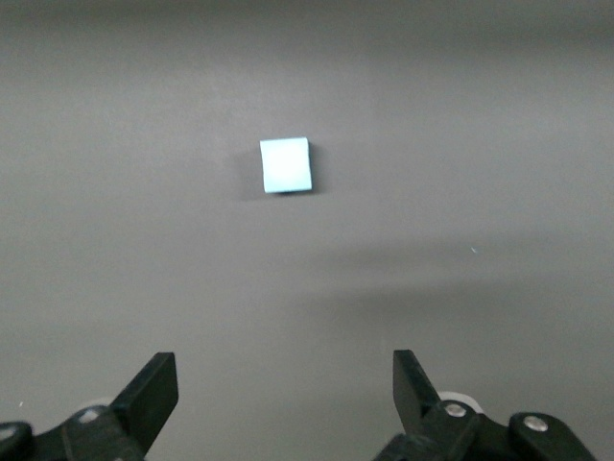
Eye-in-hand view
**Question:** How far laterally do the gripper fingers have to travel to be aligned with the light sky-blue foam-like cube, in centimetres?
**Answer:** 2.0 centimetres left

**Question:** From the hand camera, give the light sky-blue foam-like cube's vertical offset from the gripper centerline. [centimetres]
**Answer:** 11.3 centimetres up

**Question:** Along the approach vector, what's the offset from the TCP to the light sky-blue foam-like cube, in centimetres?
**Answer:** 31.8 centimetres

